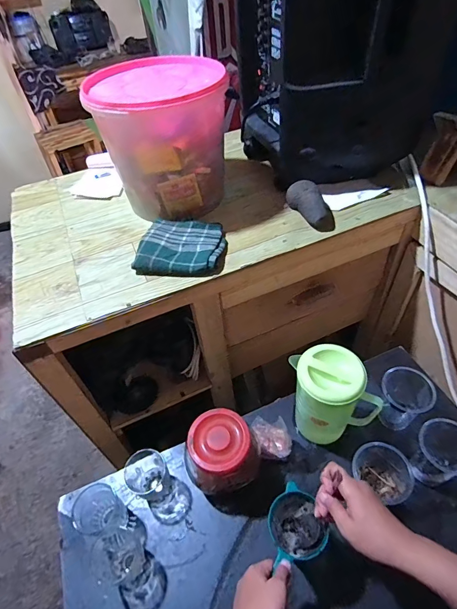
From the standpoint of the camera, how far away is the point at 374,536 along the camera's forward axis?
41.4 centimetres

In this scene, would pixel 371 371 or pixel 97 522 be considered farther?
pixel 371 371

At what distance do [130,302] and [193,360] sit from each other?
257mm

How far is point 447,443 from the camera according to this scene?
66.8 cm

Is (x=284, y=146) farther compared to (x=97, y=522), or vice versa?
(x=284, y=146)

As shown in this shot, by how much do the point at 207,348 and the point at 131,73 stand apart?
0.55m

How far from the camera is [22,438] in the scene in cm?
153.7

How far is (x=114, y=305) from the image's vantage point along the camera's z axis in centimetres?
58.3

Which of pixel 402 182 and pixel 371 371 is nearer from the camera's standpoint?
pixel 402 182

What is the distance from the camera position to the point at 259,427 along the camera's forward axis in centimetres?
68.0

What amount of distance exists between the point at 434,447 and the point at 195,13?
46.34 inches

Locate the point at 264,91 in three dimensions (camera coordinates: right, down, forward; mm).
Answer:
(76, -448, 736)

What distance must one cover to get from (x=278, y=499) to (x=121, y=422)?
0.41 metres

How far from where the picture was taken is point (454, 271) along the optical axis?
27.07 inches

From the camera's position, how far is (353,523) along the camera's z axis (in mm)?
430

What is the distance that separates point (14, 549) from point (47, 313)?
1184 mm

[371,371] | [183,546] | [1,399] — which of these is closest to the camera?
[183,546]

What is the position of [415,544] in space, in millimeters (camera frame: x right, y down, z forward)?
(207, 266, 399)

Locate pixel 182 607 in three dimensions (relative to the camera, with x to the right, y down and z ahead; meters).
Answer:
(-0.072, 0.476, 0.575)

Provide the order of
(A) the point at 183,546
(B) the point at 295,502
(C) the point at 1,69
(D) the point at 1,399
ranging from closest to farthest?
(B) the point at 295,502 → (A) the point at 183,546 → (D) the point at 1,399 → (C) the point at 1,69

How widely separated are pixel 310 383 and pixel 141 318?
0.987 feet

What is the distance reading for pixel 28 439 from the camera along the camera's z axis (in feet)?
5.01

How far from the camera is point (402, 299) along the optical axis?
866 mm
